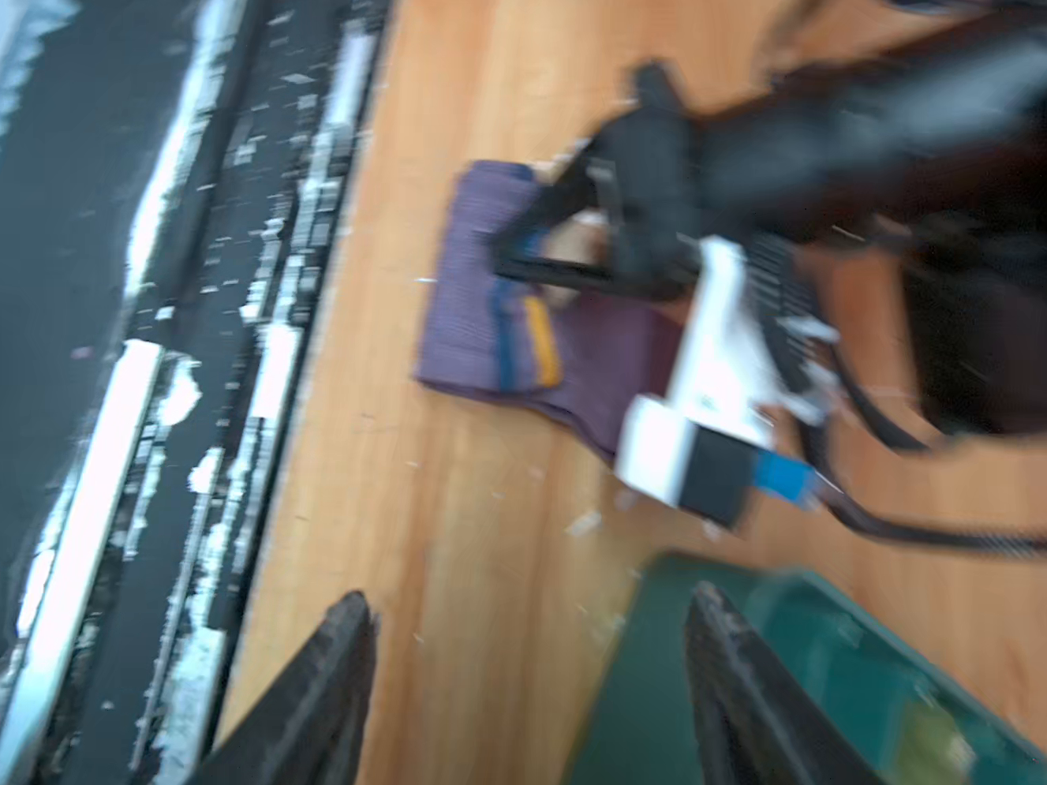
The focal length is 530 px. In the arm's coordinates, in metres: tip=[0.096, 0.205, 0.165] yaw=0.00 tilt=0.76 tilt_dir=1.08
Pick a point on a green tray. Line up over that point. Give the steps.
Green tray: at (894, 704)
Where the gripper would land: (382, 499)
Offset right in the image ≈ 0.231 m
Offset up in the image ≈ -0.094 m
Image right, in the arm's axes = (cos(yaw), sin(yaw)) = (cos(0.00), sin(0.00)) = (1.000, 0.000)
Image up, in the arm's axes = (-sin(yaw), cos(yaw)) = (0.000, 1.000)
Move = offset right * image right + offset up * image up = 0.231 * (1.000, 0.000) + (-0.094) * (0.000, 1.000) = (0.231, -0.094) m
Target = tip + move = (0.096, 0.205) + (0.231, -0.094) = (0.327, 0.111) m
Length of the move = sqrt(0.231^2 + (-0.094)^2) = 0.249 m
Lined up to begin with (within 0.02 m)? 0.249 >= 0.02, so no
